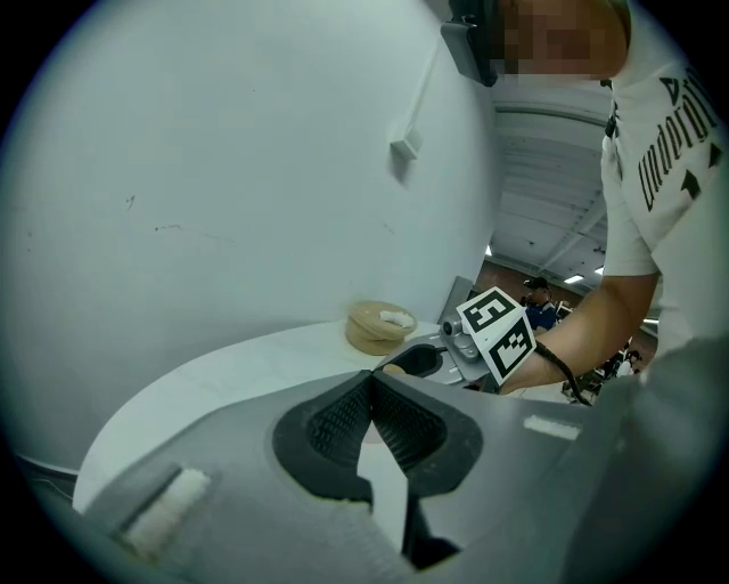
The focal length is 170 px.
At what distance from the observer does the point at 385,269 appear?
1.961 ft

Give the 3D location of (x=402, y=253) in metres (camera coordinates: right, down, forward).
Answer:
(0.133, -0.138, 0.633)

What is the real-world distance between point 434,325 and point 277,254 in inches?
30.88

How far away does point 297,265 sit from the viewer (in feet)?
1.214

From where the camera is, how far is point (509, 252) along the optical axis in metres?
4.039

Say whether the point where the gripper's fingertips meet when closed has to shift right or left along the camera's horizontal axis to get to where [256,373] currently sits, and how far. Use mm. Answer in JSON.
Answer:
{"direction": "left", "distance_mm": 187}

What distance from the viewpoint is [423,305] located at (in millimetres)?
965

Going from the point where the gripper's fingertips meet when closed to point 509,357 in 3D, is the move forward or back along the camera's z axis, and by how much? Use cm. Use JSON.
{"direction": "forward", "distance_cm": 2.9}

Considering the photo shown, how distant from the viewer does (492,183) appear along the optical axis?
1250 mm

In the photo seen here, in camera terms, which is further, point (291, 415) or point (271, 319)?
point (271, 319)

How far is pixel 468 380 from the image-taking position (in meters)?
0.151

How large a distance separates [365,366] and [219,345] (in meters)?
0.325

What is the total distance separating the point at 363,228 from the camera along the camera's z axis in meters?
0.462

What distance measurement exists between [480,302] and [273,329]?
0.419m

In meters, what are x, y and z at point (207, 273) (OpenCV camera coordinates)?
(-0.288, -0.031, 0.245)

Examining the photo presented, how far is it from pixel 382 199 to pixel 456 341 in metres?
0.432

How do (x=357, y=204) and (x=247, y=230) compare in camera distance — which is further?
(x=357, y=204)

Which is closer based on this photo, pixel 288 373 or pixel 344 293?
pixel 288 373

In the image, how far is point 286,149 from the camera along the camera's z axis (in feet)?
0.837

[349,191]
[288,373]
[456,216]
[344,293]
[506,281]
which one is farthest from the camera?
[506,281]

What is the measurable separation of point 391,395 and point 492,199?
2.066 m

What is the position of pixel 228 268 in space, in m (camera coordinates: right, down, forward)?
(-0.260, -0.041, 0.270)

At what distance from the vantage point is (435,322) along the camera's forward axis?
1.304 metres

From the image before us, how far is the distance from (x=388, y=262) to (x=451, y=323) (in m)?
0.424

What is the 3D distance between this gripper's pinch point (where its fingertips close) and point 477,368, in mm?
119

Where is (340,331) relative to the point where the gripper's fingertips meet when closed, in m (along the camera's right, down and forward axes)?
(-0.084, 0.061, 0.358)

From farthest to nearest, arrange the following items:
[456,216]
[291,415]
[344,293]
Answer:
[456,216], [344,293], [291,415]
